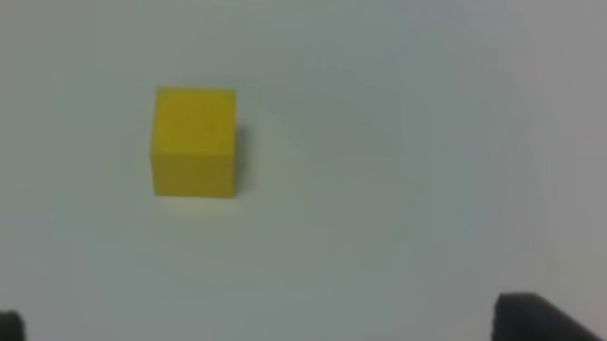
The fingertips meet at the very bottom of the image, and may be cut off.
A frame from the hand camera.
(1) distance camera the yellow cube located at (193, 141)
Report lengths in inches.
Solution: Its depth is about 15.1 inches.
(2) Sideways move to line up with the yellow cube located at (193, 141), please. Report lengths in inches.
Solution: About 0.4 inches to the left.
